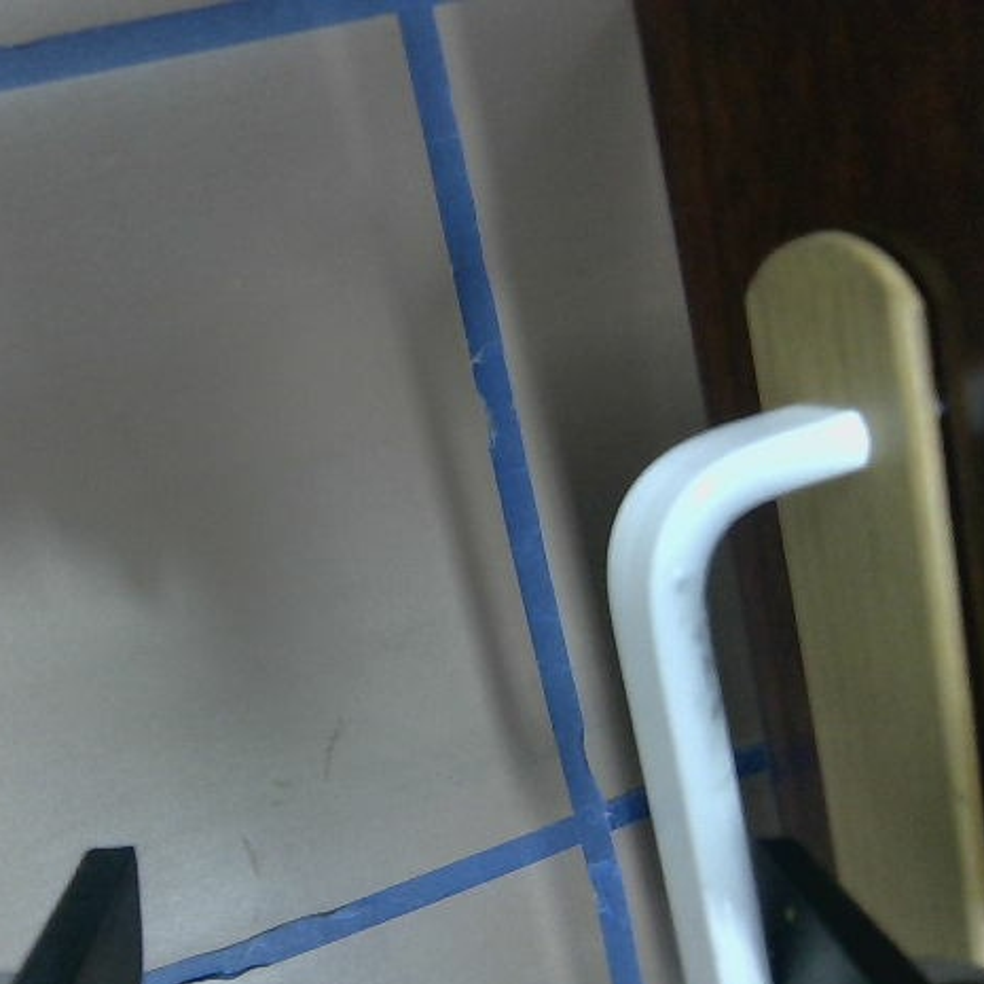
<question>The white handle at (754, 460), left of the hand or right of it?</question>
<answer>Looks like right.</answer>
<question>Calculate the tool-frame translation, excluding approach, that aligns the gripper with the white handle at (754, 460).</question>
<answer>Go 56 mm to the right and 65 mm up.</answer>
